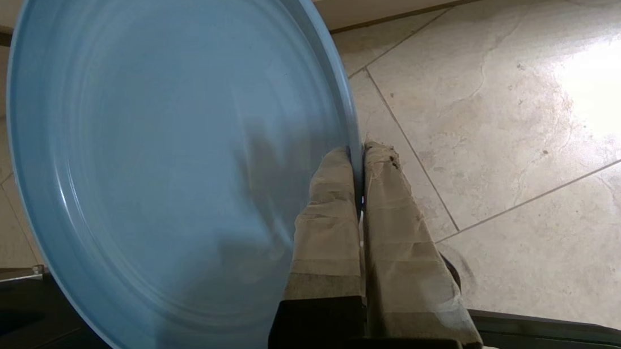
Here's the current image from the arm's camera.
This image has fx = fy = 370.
I need to know which of the tiled floor seen at [529, 111] and the spot at pixel [23, 50] is farther from the camera. tiled floor seen at [529, 111]
Determine the distance from the tiled floor seen at [529, 111] to the spot at pixel [280, 30]. (in cm) Number only. 53.1
So how far away from us is the spot at pixel [91, 213] in this picture (cm)? Number only. 20.8
